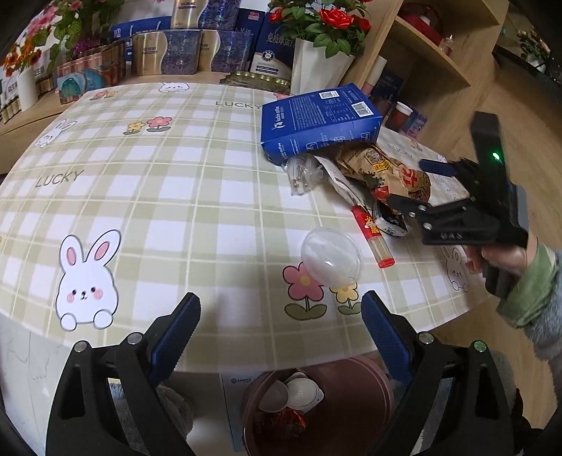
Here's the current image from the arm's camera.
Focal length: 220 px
**Question:** The spot at (x=272, y=180) — depth? Reply in plain English.
**Answer:** 258 mm or so.

**Question:** At what distance from the camera does the spot at (x=194, y=410) appear? Reply in plain English.
**Answer:** Maybe 398 mm.

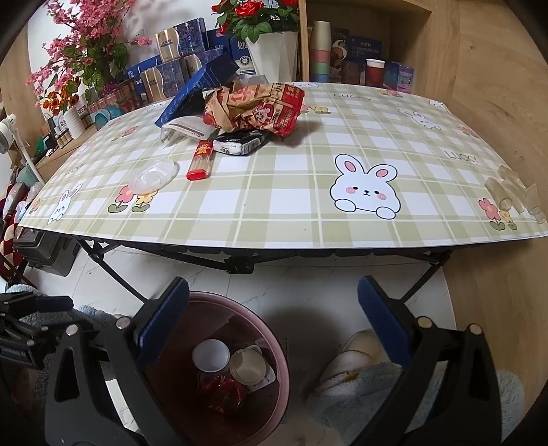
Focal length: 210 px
**Question:** The spot at (x=143, y=84) — depth? Reply in plain English.
**Answer:** 708 mm or so.

**Question:** At what distance from the camera does the spot at (x=361, y=129) appear? Reply in plain English.
**Answer:** Maybe 284 mm.

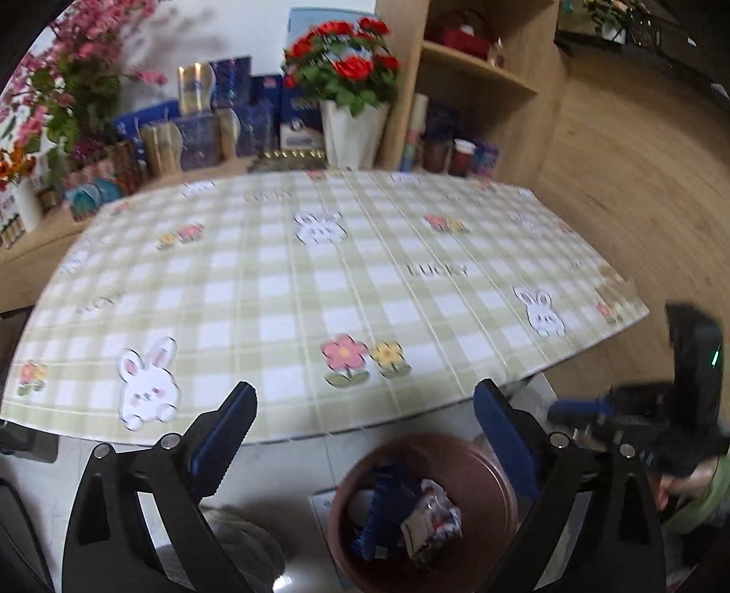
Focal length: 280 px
**Question:** The spot at (x=360, y=383) — depth? Reply in plain English.
**Answer:** 239 mm or so.

**Question:** At what distance from the camera does the spot at (x=351, y=110) appear? Reply in plain English.
**Answer:** Maybe 483 mm.

